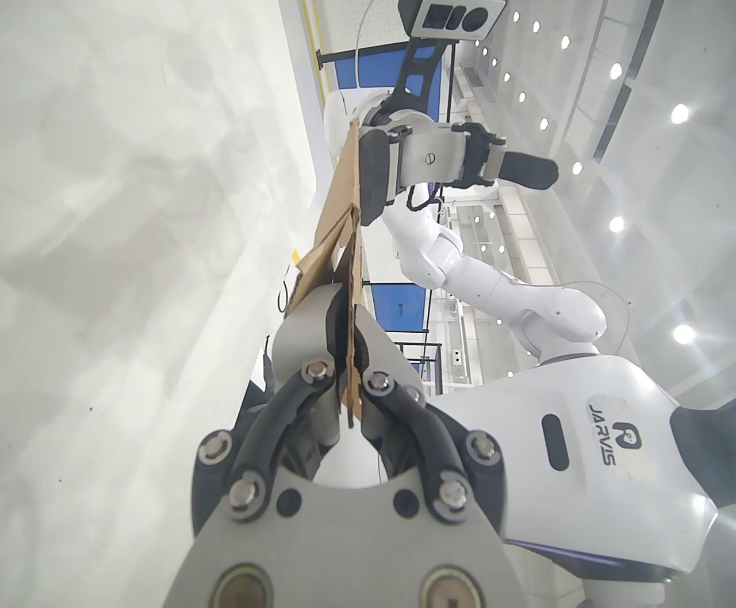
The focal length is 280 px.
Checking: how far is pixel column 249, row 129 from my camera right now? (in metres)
0.346 m.
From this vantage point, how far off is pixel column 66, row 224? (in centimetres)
15.3 cm.
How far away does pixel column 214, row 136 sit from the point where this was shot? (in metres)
0.282 m.
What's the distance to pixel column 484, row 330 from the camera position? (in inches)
207.0 in.
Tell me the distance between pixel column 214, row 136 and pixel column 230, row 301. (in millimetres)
179 mm.
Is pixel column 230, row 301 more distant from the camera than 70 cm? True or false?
False.
